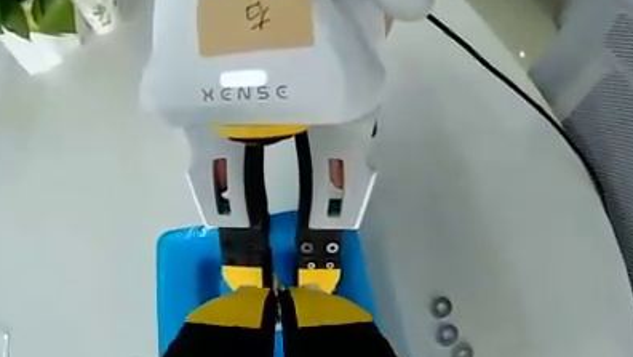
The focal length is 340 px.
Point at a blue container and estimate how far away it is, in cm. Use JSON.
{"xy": [191, 279], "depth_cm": 21.1}
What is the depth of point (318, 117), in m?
0.076
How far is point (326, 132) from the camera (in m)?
0.139
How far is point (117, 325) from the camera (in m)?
0.212
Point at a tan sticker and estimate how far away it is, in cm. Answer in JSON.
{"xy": [258, 18], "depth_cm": 7.1}
